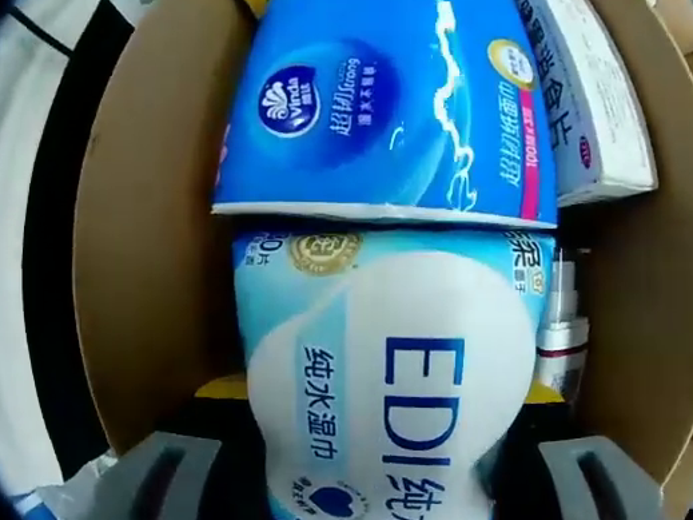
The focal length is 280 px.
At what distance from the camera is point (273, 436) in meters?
0.068

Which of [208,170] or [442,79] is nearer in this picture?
[442,79]

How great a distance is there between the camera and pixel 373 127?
0.058m

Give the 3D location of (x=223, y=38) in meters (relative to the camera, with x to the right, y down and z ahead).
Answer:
(-0.049, -0.084, 0.075)

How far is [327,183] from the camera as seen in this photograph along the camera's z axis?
61 mm

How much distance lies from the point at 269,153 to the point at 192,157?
0.035m

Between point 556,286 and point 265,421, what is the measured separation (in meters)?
0.109

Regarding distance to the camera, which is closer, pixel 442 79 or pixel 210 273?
pixel 442 79

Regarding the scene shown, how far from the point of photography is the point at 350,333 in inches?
2.47

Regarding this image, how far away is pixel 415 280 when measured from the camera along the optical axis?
0.060 meters

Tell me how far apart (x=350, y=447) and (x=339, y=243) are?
5.3 cm

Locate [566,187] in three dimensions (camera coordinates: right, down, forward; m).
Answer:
(0.066, -0.022, 0.064)

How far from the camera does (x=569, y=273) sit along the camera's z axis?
8.3 centimetres

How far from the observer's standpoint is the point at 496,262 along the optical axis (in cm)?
6.0

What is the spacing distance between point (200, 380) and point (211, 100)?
3.84 inches

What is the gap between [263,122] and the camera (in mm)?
63

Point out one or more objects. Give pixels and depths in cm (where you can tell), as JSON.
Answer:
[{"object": "glossy blue tissue pack", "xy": [381, 74], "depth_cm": 5.8}, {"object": "flat white carton", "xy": [582, 74]}, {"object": "open cardboard shoe box", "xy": [146, 234], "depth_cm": 6.1}]

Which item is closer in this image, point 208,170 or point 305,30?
point 305,30
